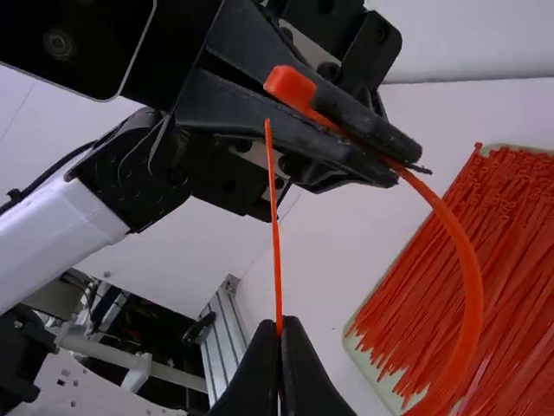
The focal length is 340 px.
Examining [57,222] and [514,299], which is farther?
[514,299]

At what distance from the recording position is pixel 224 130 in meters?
0.10

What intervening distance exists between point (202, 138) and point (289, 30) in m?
0.05

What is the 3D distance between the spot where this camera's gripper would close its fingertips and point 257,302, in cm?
70.6

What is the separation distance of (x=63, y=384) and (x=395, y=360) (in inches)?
14.95

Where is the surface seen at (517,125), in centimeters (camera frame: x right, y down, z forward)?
(34.2, -12.4, 48.1)

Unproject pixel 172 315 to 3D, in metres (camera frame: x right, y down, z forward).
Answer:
(-0.624, 0.609, 2.003)

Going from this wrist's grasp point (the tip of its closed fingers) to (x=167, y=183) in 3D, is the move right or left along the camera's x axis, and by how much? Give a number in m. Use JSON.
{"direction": "left", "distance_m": 0.045}

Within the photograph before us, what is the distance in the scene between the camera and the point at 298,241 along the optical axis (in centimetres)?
77.9

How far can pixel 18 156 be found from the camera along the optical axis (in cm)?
67.2

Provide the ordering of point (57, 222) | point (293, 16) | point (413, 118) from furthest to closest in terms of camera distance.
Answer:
point (413, 118) > point (57, 222) > point (293, 16)

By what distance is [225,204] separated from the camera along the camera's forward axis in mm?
152

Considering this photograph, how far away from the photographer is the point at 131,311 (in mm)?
1837

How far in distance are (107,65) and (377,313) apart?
48.1 cm

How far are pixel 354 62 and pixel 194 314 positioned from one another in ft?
2.87

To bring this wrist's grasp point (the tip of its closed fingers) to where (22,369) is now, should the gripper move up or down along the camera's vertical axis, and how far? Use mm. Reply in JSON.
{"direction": "down", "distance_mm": 104}

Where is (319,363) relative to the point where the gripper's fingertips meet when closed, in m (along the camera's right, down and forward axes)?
(0.008, -0.005, -0.028)

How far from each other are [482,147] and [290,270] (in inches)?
16.95

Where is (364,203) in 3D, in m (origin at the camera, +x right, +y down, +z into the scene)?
(0.168, -0.017, 0.659)

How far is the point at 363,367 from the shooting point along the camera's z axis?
478 mm

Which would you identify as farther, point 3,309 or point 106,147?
point 3,309

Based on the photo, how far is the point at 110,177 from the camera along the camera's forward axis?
0.20 m

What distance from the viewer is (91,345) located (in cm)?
106.3

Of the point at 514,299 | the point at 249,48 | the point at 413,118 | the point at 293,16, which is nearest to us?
the point at 249,48

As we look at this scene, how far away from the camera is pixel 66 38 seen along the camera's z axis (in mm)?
102

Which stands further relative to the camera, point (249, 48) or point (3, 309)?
point (3, 309)

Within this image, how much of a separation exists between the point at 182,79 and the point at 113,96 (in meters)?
0.03
